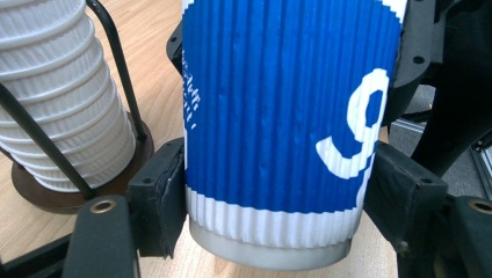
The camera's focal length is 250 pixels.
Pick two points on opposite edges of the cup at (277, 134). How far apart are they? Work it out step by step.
Real size ≈ 5.2 cm
Edges: (185, 134), (377, 134)
Apparent size = 377 − 185 = 192 px
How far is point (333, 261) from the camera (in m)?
0.069
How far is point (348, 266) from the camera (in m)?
0.182
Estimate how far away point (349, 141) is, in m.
0.061
